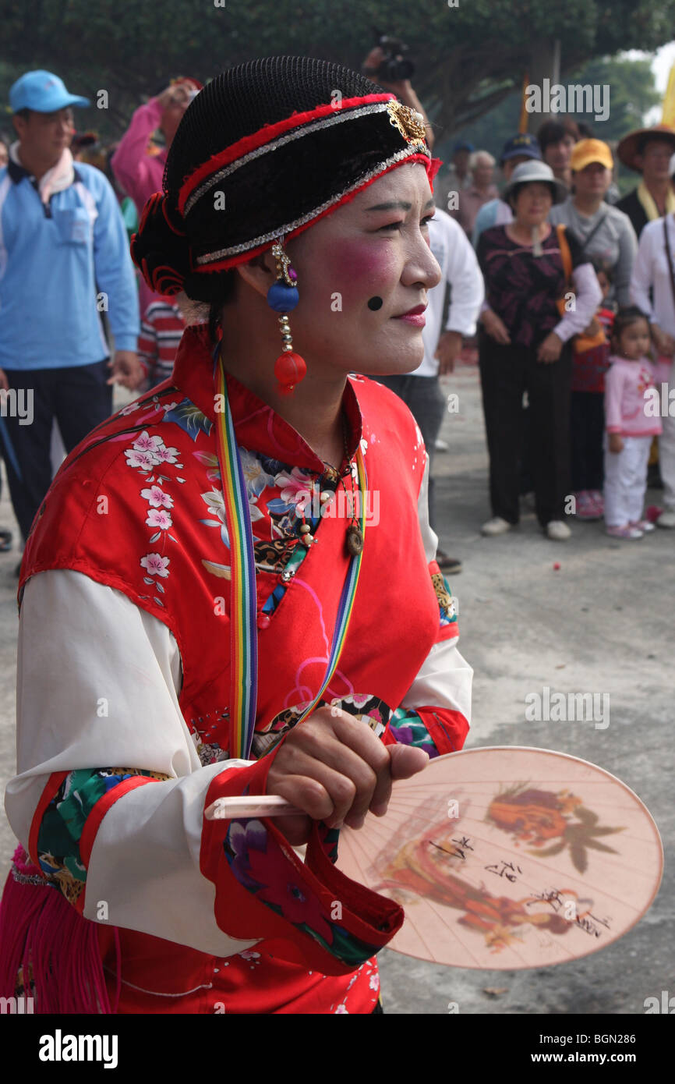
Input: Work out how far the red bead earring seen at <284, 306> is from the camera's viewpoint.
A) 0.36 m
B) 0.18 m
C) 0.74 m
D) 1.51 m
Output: D
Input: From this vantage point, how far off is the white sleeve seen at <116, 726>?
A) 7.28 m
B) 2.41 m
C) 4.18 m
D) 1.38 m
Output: D
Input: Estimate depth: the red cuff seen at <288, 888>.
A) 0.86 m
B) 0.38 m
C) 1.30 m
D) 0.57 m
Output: C
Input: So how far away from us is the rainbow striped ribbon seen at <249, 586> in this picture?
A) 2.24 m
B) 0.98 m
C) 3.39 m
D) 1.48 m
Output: D
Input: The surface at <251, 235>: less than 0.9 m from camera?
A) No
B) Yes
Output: A
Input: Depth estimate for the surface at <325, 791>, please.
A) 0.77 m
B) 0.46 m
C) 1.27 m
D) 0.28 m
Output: C
